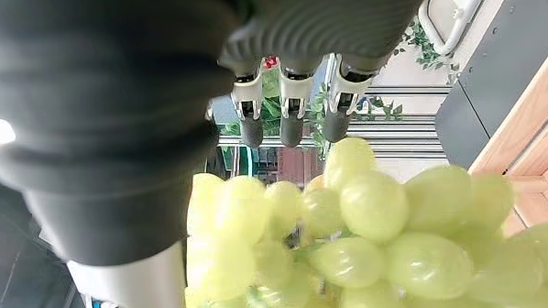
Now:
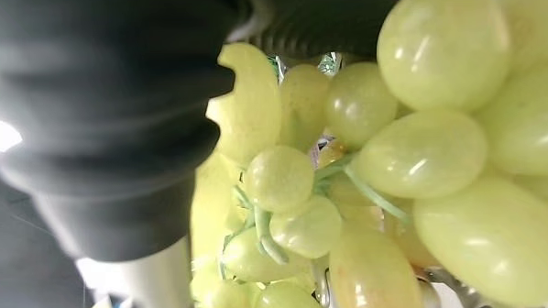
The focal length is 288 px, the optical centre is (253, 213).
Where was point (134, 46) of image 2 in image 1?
on the gripper
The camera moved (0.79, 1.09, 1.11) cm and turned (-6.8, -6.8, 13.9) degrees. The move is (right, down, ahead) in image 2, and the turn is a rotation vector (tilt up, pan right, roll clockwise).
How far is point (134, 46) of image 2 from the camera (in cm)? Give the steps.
Match in image 1: it moves with the camera, so can't triangulate
Depth ≈ 4.5 cm
